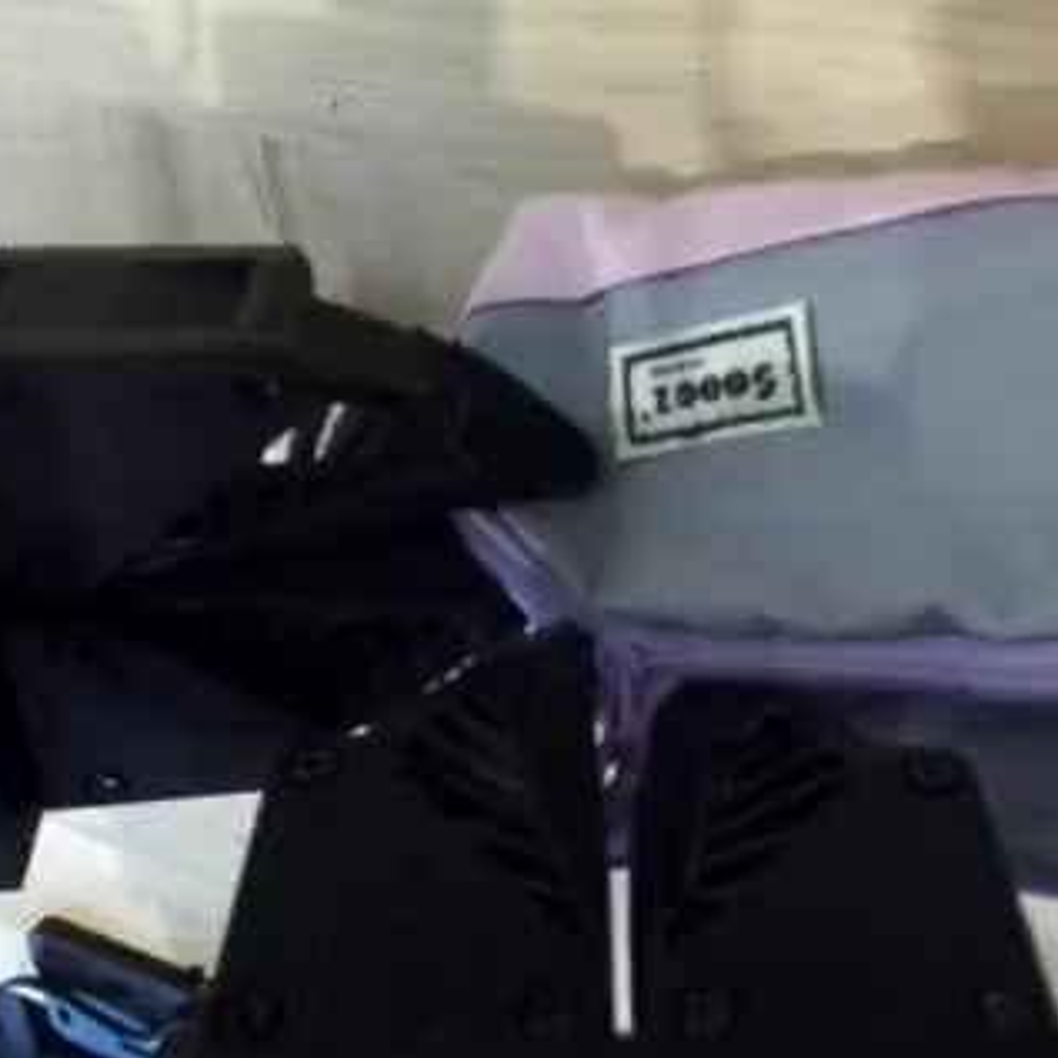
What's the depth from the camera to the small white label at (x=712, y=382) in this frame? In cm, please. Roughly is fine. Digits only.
21
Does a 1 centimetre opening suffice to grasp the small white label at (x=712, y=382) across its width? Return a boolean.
False
